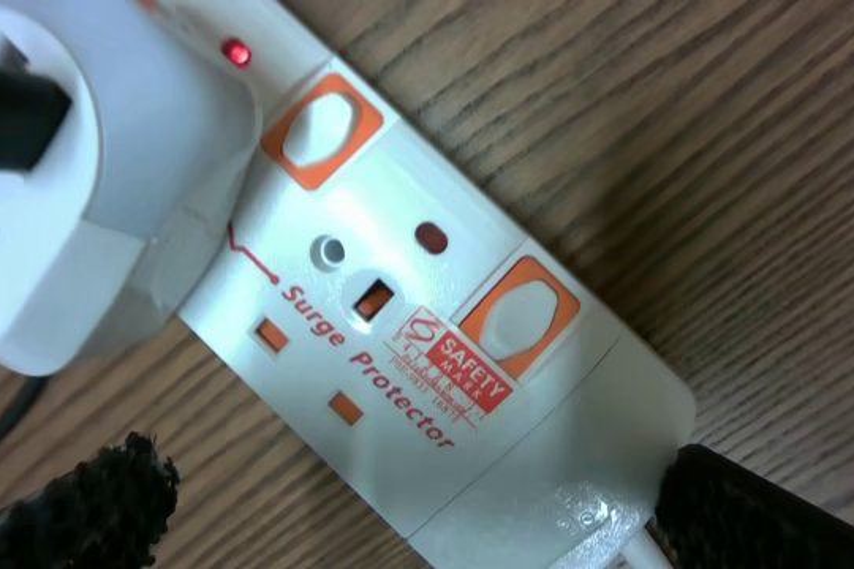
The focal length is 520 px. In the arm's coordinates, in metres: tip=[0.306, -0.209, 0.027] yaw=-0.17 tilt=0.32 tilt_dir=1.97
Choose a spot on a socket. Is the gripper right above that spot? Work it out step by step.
Socket: at (396, 380)
Where the gripper would land: (431, 445)
Gap right in the picture ≈ -0.008 m
Gap up in the picture ≈ 0.013 m
Picture right, in the arm's axes = (cos(yaw), sin(yaw)) = (cos(-0.17), sin(-0.17)) = (0.986, -0.169)
Picture up, in the arm's axes = (-sin(yaw), cos(yaw)) = (0.169, 0.986)
Move = gap right · picture right + gap up · picture up = -0.008 · (0.986, -0.169) + 0.013 · (0.169, 0.986) = (-0.006, 0.014) m
New position = tip + move = (0.306, -0.209) + (-0.006, 0.014) = (0.300, -0.195) m
Distance to move = √((-0.006)² + 0.014²) = 0.015 m
Lined up (within 0.02 m)? 0.015 < 0.02, so yes
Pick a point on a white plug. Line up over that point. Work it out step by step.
White plug: at (51, 188)
Where the gripper would land: (431, 445)
Gap right in the picture ≈ -0.052 m
Gap up in the picture ≈ 0.050 m
Picture right, in the arm's axes = (cos(yaw), sin(yaw)) = (cos(-0.17), sin(-0.17)) = (0.986, -0.169)
Picture up, in the arm's axes = (-sin(yaw), cos(yaw)) = (0.169, 0.986)
Move = gap right · picture right + gap up · picture up = -0.052 · (0.986, -0.169) + 0.050 · (0.169, 0.986) = (-0.043, 0.058) m
New position = tip + move = (0.306, -0.209) + (-0.043, 0.058) = (0.263, -0.151) m
Distance to move = √((-0.043)² + 0.058²) = 0.072 m
Lined up already (within 0.02 m)? 0.072 ≥ 0.02, so no
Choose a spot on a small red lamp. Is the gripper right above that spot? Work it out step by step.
Small red lamp: at (239, 51)
Where the gripper would land: (431, 445)
Gap right in the picture ≈ -0.040 m
Gap up in the picture ≈ 0.078 m
Picture right, in the arm's axes = (cos(yaw), sin(yaw)) = (cos(-0.17), sin(-0.17)) = (0.986, -0.169)
Picture up, in the arm's axes = (-sin(yaw), cos(yaw)) = (0.169, 0.986)
Move = gap right · picture right + gap up · picture up = -0.040 · (0.986, -0.169) + 0.078 · (0.169, 0.986) = (-0.026, 0.084) m
New position = tip + move = (0.306, -0.209) + (-0.026, 0.084) = (0.280, -0.125) m
Distance to move = √((-0.026)² + 0.084²) = 0.088 m
Lined up (within 0.02 m)? 0.088 ≥ 0.02, so no
